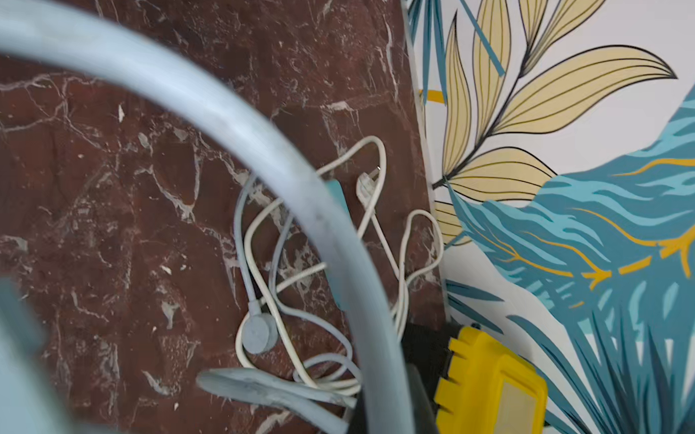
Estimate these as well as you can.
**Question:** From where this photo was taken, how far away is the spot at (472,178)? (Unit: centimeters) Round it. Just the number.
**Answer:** 55

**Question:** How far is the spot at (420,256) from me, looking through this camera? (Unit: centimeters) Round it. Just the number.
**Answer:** 57

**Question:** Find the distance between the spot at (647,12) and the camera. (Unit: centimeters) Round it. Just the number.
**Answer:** 33

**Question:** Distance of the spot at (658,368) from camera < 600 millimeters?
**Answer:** yes

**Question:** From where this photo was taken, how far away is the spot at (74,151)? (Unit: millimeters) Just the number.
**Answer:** 321

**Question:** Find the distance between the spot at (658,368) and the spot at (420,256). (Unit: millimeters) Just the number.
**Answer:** 337

